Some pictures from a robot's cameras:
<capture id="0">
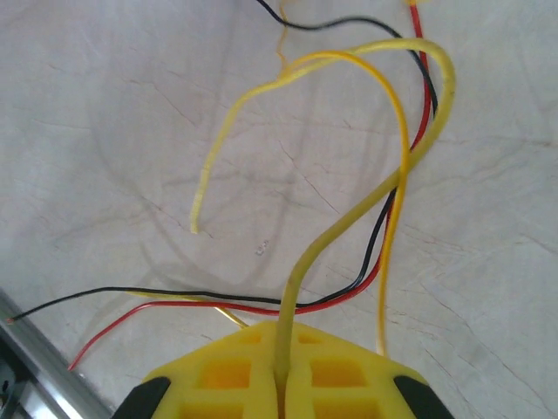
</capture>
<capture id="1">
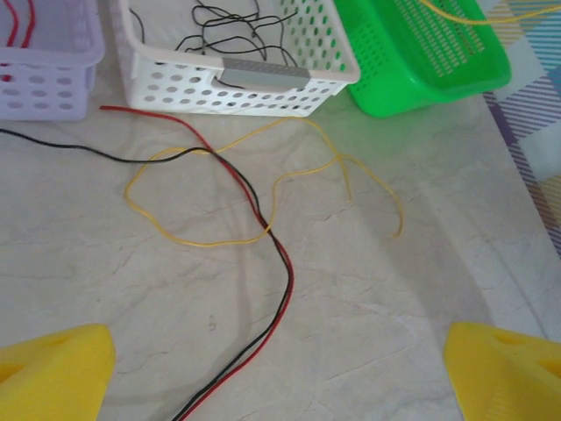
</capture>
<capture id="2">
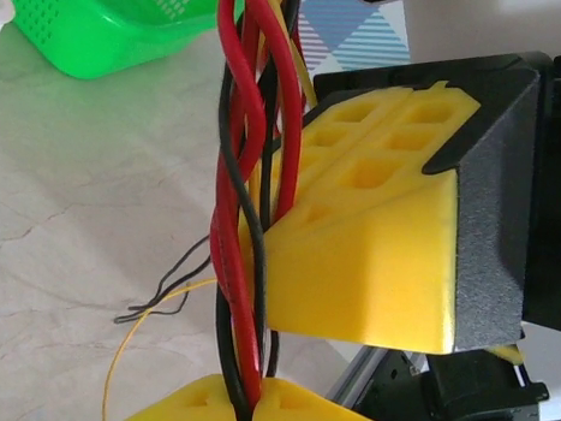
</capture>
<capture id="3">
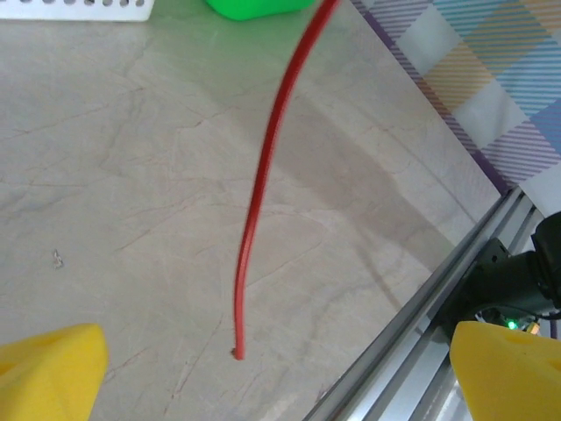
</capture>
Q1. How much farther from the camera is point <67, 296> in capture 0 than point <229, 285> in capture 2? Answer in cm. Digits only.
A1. 21.1

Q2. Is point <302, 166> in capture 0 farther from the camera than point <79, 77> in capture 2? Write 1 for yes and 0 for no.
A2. 0

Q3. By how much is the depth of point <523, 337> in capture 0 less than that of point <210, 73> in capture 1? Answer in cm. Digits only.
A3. 9.5

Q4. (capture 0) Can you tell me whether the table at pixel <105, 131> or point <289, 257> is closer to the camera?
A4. point <289, 257>

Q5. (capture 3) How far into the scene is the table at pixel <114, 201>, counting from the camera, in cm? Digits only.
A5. 23.1

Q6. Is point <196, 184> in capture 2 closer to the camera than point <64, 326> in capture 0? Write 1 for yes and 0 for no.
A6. 0

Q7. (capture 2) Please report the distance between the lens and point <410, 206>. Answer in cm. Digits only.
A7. 7.9

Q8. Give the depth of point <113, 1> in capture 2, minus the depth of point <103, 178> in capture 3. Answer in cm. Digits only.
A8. 27.9

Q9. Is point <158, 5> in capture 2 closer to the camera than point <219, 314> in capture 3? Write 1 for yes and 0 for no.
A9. 0

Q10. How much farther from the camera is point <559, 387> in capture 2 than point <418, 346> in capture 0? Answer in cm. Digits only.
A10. 17.6

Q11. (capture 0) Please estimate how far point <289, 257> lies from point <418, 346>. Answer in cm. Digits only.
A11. 8.5

